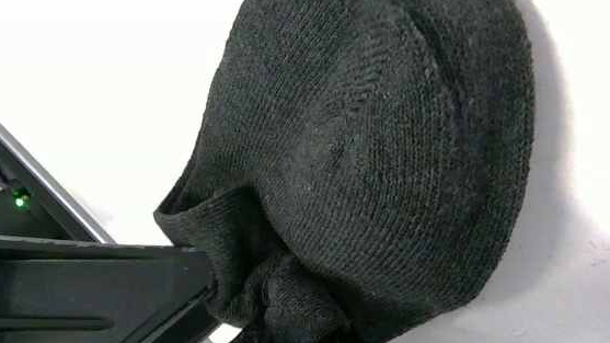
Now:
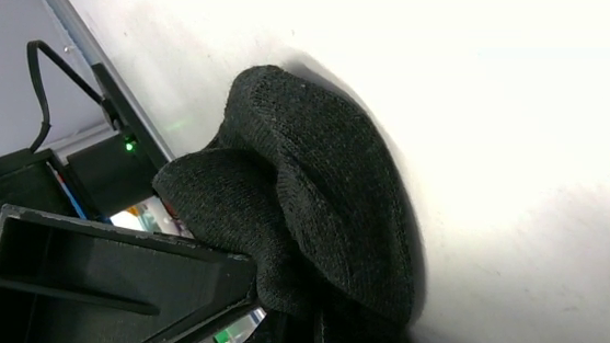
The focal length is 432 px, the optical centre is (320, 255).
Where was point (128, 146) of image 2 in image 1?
[18, 201]
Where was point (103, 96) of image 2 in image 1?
out of view
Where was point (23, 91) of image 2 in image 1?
out of view
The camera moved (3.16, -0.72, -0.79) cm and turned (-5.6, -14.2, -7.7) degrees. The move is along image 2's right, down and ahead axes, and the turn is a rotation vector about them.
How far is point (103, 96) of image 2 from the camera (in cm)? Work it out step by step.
Match in image 1: out of view, so can't triangulate
Depth: about 41.6 cm
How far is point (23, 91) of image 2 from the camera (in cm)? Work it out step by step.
Match in image 1: out of view, so can't triangulate
Depth: about 58.9 cm
